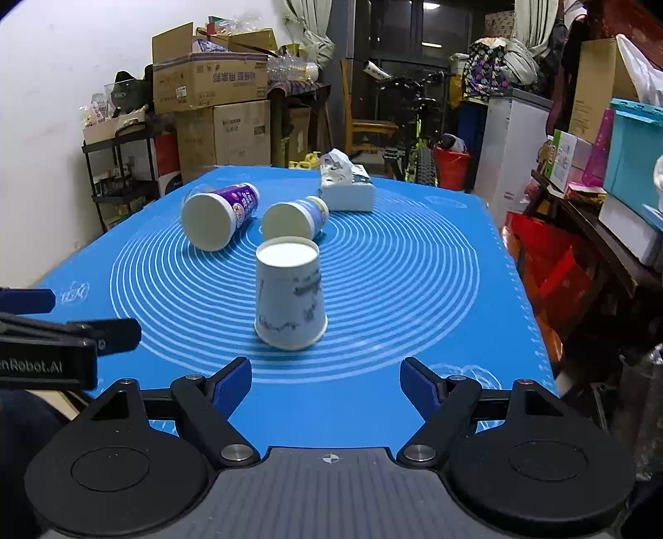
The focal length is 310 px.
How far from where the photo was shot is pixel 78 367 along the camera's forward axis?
78 millimetres

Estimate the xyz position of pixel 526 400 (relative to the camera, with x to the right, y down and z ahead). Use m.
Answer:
(0.060, 0.033, 0.076)

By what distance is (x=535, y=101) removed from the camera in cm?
100.1

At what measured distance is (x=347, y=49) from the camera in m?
1.914

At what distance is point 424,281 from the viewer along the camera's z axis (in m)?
0.353

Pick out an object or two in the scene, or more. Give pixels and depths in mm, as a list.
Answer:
- purple cup (220,216): 362 mm
- tissue box (346,187): 483 mm
- blue mat (414,290): 338 mm
- blue-and-white cup (295,220): 358 mm

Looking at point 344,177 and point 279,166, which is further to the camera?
point 279,166

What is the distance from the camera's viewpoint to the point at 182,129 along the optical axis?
1.064m

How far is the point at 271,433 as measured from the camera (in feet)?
0.645

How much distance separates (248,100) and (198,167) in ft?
1.197

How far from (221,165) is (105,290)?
964mm

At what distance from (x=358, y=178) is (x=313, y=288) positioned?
321mm

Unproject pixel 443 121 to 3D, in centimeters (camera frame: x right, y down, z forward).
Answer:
(100.7, -151.1, 233.3)

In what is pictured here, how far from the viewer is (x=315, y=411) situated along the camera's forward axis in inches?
8.39

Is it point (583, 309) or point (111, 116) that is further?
point (111, 116)

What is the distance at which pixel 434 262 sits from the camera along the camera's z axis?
389mm

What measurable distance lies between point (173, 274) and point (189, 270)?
2.3 cm
